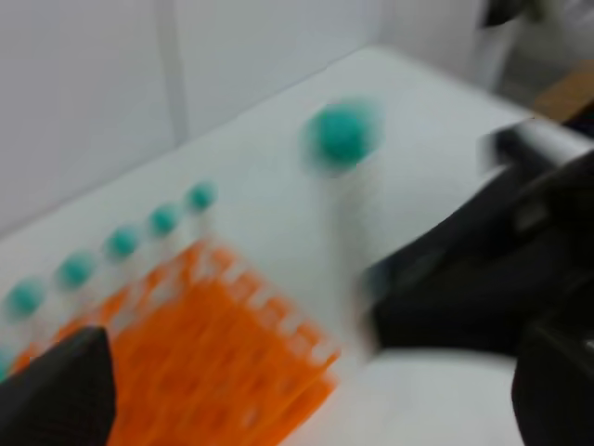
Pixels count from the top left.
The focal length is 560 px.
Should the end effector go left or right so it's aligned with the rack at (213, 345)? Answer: left
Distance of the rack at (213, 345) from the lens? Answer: ~44.4 centimeters
